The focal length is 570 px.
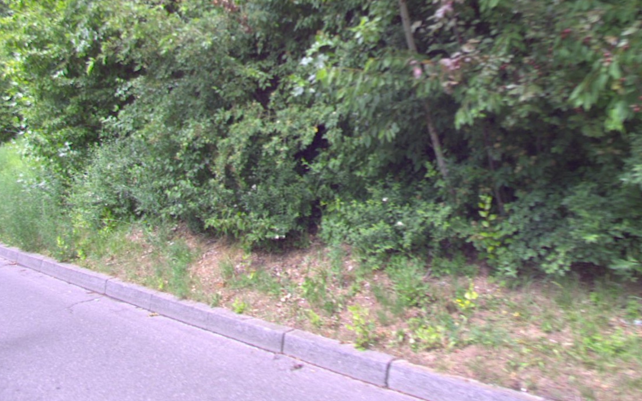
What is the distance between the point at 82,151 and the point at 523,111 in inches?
312

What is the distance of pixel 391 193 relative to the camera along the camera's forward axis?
4934 millimetres

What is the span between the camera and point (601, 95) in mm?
3113

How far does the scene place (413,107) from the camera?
15.1 feet

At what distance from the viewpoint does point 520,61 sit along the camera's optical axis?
353 centimetres

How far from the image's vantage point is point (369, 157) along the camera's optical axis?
545 centimetres

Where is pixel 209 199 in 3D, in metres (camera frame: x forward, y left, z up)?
(6.40, 1.22, 0.02)

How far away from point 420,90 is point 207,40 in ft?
8.85

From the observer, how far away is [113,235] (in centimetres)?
811

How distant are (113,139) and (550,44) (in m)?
7.75

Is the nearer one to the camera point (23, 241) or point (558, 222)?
point (558, 222)

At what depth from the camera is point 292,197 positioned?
5.78 m

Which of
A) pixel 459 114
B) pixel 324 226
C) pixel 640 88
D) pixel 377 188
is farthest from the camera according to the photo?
pixel 324 226

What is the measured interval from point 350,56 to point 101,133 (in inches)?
227

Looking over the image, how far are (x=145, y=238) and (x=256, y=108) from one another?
3.14 metres

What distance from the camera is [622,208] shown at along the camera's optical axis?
12.3ft

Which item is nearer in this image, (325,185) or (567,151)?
(567,151)

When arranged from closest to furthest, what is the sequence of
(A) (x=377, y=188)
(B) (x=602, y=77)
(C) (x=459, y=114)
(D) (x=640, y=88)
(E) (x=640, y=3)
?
(D) (x=640, y=88) < (E) (x=640, y=3) < (B) (x=602, y=77) < (C) (x=459, y=114) < (A) (x=377, y=188)

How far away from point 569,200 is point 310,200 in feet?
8.35

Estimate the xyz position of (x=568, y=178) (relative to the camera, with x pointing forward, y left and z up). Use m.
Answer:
(4.15, -1.82, 0.15)

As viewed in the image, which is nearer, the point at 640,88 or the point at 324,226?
the point at 640,88

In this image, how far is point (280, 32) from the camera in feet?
18.4

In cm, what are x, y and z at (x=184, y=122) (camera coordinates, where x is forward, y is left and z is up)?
(636, 150, 84)
